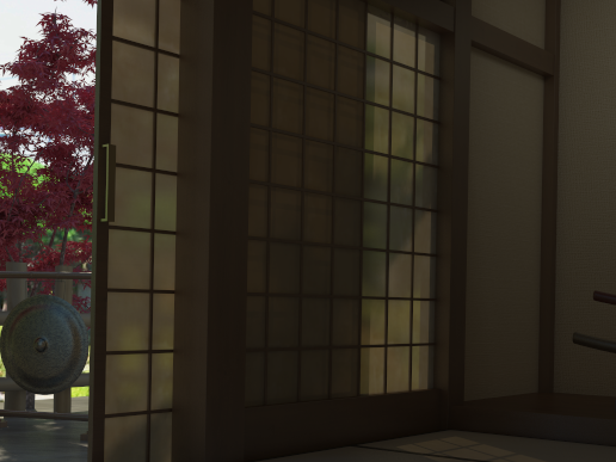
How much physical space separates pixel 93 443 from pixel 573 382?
393cm

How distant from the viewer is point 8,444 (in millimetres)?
5557

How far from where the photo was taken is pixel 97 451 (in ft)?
13.3

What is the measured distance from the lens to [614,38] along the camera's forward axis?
7.03 meters

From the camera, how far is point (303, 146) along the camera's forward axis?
5.04 metres

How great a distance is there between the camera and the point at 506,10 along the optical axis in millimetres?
6778

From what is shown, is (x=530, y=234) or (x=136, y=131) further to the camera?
(x=530, y=234)

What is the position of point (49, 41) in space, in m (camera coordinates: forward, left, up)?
(7.99, 1.95, 1.43)

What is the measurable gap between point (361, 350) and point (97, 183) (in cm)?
187

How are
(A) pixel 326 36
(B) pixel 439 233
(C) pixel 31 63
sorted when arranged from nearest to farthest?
(A) pixel 326 36, (B) pixel 439 233, (C) pixel 31 63

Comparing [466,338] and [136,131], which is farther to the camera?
[466,338]

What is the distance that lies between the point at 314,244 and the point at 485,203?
1.77m

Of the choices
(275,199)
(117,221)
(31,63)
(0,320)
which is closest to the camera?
(117,221)

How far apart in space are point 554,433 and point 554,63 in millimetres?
2707

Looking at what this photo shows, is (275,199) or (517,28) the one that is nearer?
(275,199)

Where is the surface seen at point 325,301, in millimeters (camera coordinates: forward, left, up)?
(5160, -83, -344)

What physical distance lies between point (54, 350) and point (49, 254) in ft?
8.97

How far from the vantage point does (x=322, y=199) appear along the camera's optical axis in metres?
5.16

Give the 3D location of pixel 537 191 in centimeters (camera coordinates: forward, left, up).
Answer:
(711, -151, 25)

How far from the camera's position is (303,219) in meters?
5.02

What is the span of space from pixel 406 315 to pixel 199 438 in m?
1.81

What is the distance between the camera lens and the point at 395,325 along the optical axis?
5.68 m

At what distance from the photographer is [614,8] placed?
705 centimetres
